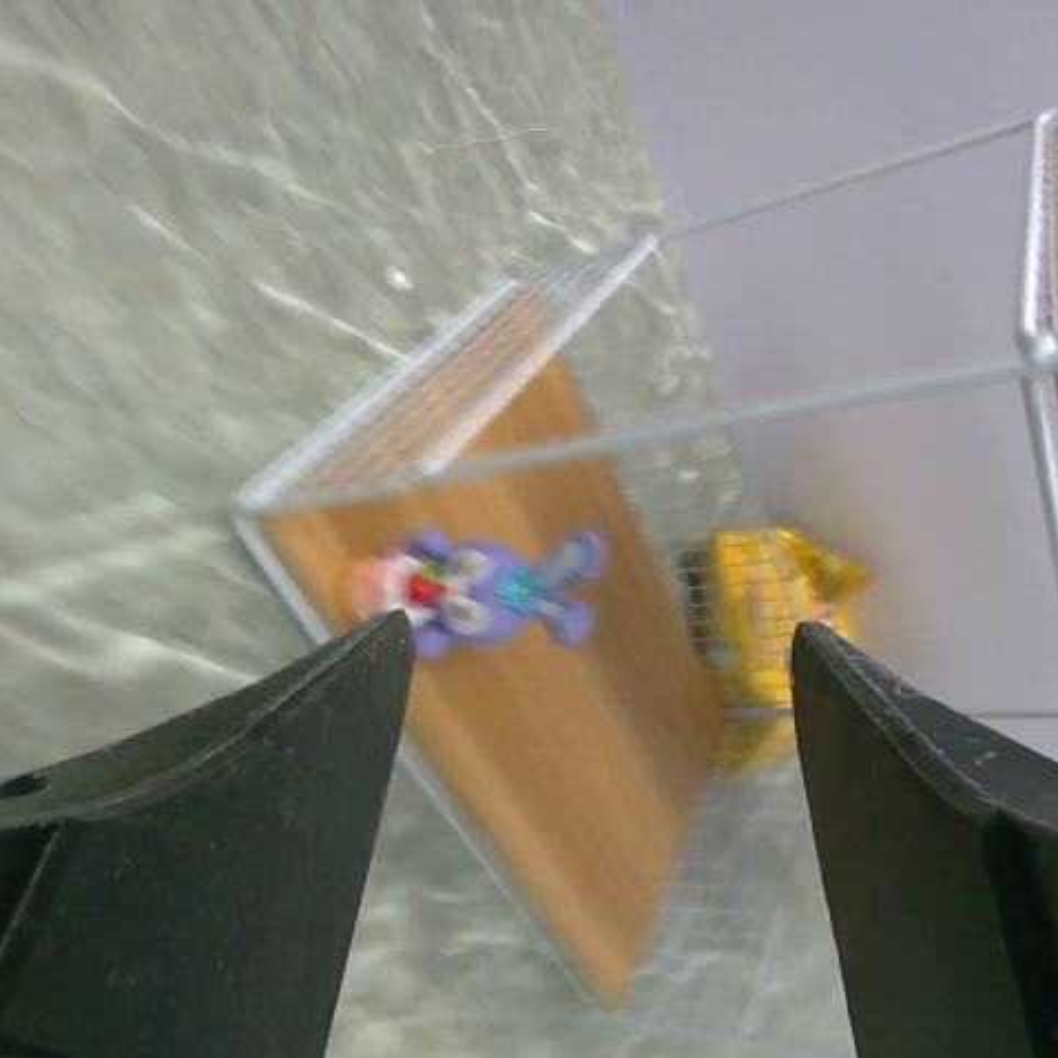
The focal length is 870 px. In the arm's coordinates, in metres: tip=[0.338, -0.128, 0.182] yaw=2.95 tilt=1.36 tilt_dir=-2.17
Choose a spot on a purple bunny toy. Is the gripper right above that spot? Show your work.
Purple bunny toy: at (470, 592)
Where the gripper would land: (51, 667)
Gap right in the picture ≈ 0.099 m
Gap up in the picture ≈ 0.032 m
Picture right, in the arm's axes = (cos(yaw), sin(yaw)) = (cos(2.95), sin(2.95)) = (-0.982, 0.190)
Picture up, in the arm's axes = (-sin(yaw), cos(yaw)) = (-0.190, -0.982)
Move = gap right × picture right + gap up × picture up = 0.099 × (-0.982, 0.190) + 0.032 × (-0.190, -0.982) = (-0.103, -0.013) m
New position = tip + move = (0.338, -0.128) + (-0.103, -0.013) = (0.235, -0.141) m
Length of the move = √((-0.103)² + (-0.013)²) = 0.104 m
Lined up (within 0.02 m)? 0.104 ≥ 0.02, so no
